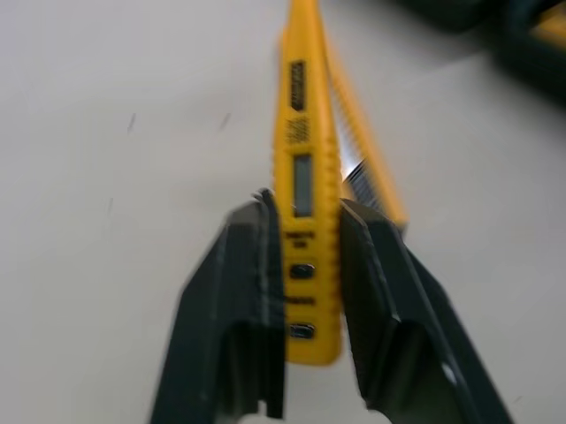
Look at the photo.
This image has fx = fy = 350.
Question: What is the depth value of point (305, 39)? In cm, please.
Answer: 11 centimeters.

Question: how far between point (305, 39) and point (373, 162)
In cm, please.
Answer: 8 centimeters.

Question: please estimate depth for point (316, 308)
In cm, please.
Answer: 9 centimeters.

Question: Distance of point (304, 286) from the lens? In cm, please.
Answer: 9 centimeters.

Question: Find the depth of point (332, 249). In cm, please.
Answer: 9 centimeters.

